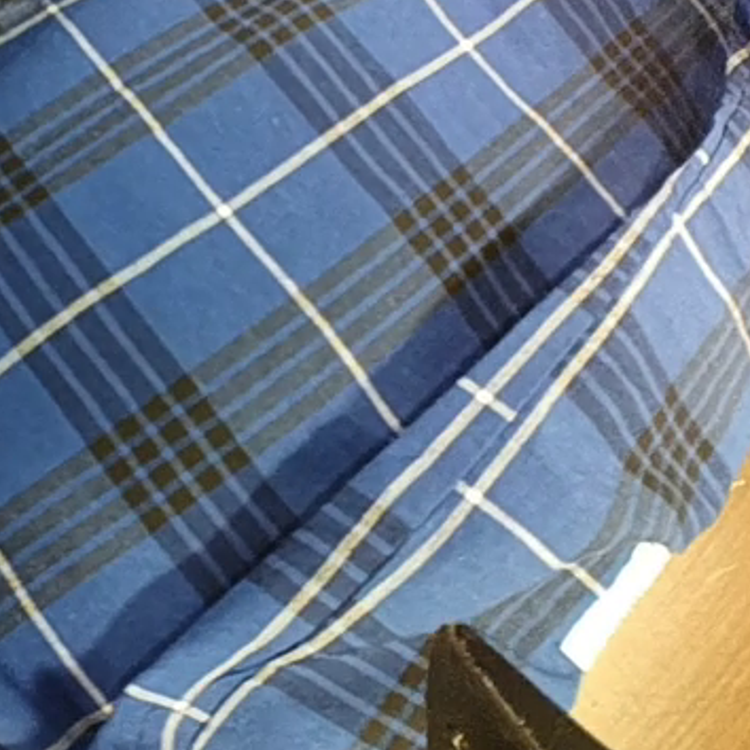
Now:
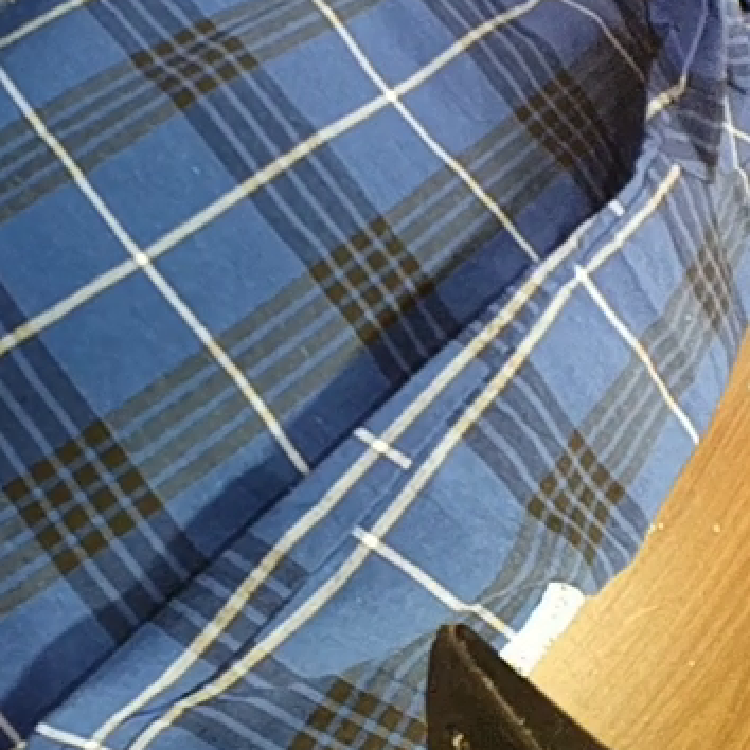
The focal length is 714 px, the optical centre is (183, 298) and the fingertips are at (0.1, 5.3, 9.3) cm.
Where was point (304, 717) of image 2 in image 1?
[396, 675]
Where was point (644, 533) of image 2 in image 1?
[728, 491]
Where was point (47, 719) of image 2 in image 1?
[137, 680]
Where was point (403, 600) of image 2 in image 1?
[505, 558]
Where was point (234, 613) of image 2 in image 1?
[334, 570]
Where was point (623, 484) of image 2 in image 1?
[713, 441]
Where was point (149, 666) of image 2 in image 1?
[244, 625]
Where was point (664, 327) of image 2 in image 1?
out of view
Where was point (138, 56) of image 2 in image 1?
[212, 8]
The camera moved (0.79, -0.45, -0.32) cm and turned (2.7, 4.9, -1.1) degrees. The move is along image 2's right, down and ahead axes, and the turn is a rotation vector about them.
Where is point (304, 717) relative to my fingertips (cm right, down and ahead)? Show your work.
Same point in image 1: (396, 675)
Lens distortion: too large to triangulate
Estimated depth ≈ 18.4 cm
Right of the camera ≈ 3.6 cm
Down from the camera ≈ 12.3 cm
From the fingertips = (right, down, depth) − fingertips = (3.6, 12.3, 18.4) − (0.1, 5.3, 9.3) = (3.5, 7.0, 9.1) cm
If I closed now, would that point be between the fingertips? no
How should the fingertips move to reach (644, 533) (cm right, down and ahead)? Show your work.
Same point in image 1: (728, 491)
Lens distortion: too large to triangulate
Estimated depth ≈ 21.1 cm
Right of the camera ≈ 16.6 cm
Down from the camera ≈ 8.5 cm
From the fingertips = (right, down, depth) − fingertips = (16.6, 8.5, 21.1) − (0.1, 5.3, 9.3) = (16.5, 3.2, 11.8) cm
If I closed now, would that point be between the fingertips? no
